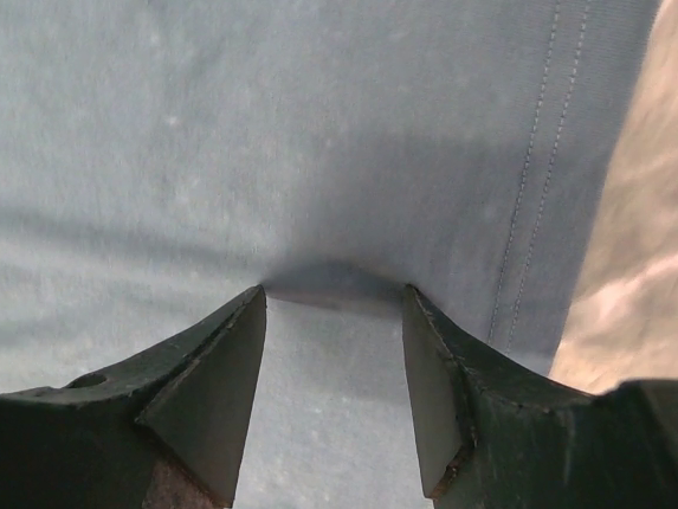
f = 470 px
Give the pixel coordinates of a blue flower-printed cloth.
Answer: I'd need a view that shows the blue flower-printed cloth, and this one doesn't.
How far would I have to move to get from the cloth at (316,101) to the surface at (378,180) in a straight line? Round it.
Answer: Approximately 3 cm.
